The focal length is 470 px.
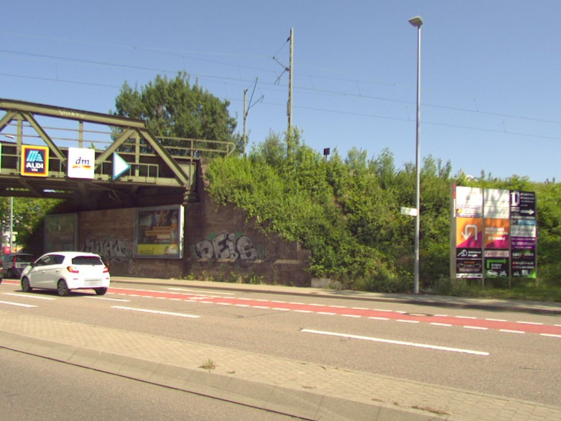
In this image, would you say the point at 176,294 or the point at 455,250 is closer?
the point at 176,294

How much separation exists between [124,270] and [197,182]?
7.00 metres

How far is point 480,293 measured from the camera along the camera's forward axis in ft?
55.9

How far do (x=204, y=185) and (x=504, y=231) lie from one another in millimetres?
14258

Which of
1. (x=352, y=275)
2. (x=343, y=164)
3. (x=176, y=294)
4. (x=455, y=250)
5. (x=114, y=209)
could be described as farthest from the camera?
(x=114, y=209)

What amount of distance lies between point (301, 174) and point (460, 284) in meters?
10.9

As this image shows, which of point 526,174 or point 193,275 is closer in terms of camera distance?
point 193,275

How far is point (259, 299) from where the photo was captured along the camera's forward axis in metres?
16.6

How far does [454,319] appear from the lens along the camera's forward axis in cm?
1134

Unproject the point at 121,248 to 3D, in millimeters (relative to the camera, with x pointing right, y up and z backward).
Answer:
(-9700, -2272, -28245)

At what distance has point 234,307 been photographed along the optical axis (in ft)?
43.7

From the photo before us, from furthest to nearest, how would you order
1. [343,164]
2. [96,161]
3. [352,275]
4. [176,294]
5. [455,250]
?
[343,164] → [96,161] → [455,250] → [352,275] → [176,294]

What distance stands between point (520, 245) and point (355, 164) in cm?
1072

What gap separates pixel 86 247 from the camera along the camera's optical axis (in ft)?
99.4

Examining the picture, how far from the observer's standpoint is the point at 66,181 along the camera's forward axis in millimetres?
23935

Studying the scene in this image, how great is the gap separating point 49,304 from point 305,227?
39.5ft

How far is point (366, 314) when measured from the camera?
12170 mm

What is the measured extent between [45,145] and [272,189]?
38.9 ft

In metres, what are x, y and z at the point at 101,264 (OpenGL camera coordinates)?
(-6.29, -1.82, -16.20)

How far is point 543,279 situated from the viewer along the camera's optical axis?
1998 cm

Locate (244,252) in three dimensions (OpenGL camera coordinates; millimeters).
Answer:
(-1777, -1978, -22898)

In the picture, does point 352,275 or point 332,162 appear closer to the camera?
point 352,275

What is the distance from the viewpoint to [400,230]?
23249mm
